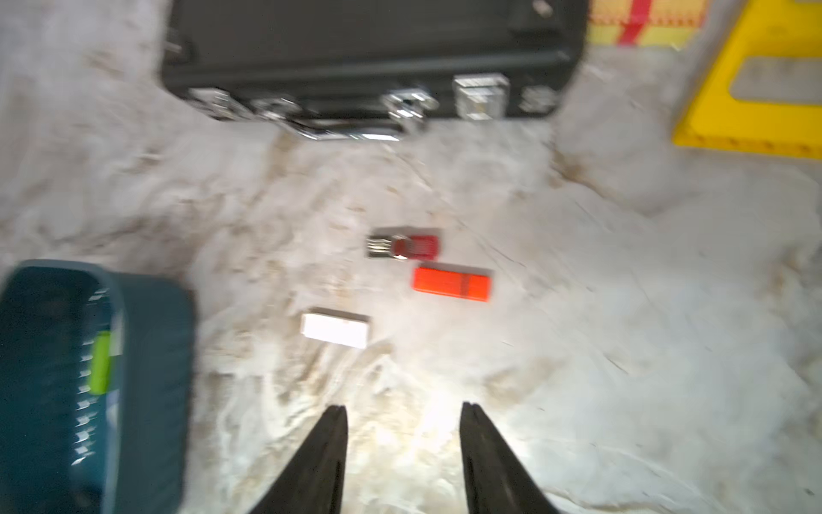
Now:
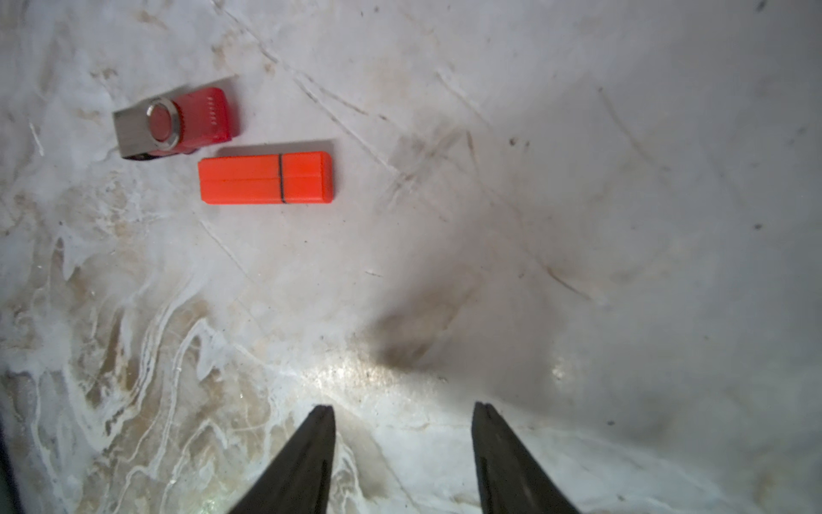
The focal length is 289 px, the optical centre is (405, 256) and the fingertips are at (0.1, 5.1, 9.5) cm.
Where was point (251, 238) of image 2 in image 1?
[431, 311]
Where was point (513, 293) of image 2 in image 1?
[587, 365]
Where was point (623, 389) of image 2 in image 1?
[646, 425]
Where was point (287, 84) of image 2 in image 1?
[469, 238]
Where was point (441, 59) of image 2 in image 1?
[554, 244]
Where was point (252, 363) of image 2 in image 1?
[415, 386]
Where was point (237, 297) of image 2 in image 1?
[414, 344]
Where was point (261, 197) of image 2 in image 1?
[449, 293]
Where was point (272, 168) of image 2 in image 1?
[458, 279]
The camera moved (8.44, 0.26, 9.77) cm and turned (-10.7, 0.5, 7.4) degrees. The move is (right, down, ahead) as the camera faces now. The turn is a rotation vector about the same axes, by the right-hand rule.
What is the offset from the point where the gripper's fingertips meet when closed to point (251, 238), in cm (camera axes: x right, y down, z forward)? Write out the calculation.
Same point in image 1: (431, 311)
Lens distortion: small
Without the rotation = (431, 311) rotated by (10.7, -0.5, -7.4) degrees = (431, 253)
Shift in x = 431 - 251 = 180 px
Pixels from centre = 431 - 405 = 26 px
Depth = (focal length · move right - pixels from centre · move ahead) / shift = (289 · 8.44 - 26 · 9.77) / 180 = (2439.16 - 254.02) / 180 = 2185.14 / 180 = 12.1 cm
Right of the camera = (x - centre x) · depth / focal length = (251 - 405) · 12.1 / 289 = -6.4 cm
Down from the camera = (y - centre y) · depth / focal length = (238 - 256) · 12.1 / 289 = -0.8 cm
Offset = (right, down, depth) - fingertips = (-6.4, -0.8, 12.1) - (0.1, 5.1, 9.5) = (-6.5, -5.9, 2.6) cm
Would the fingertips close on that exact spot? no
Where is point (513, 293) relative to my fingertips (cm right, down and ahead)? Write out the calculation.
Same point in image 1: (587, 365)
Lens distortion: small
Without the rotation = (587, 365) rotated by (10.7, -0.5, -7.4) degrees = (584, 284)
Shift in x = 584 - 513 = 71 px
Pixels from centre = 584 - 405 = 179 px
Depth = (focal length · move right - pixels from centre · move ahead) / shift = (289 · 8.44 - 179 · 9.77) / 71 = (2439.16 - 1748.83) / 71 = 690.33 / 71 = 9.7 cm
Right of the camera = (x - centre x) · depth / focal length = (513 - 405) · 9.7 / 289 = 3.6 cm
Down from the camera = (y - centre y) · depth / focal length = (293 - 256) · 9.7 / 289 = 1.2 cm
Offset = (right, down, depth) - fingertips = (3.6, 1.2, 9.7) - (0.1, 5.1, 9.5) = (3.5, -3.9, 0.2) cm
Would the fingertips close on that exact spot? no
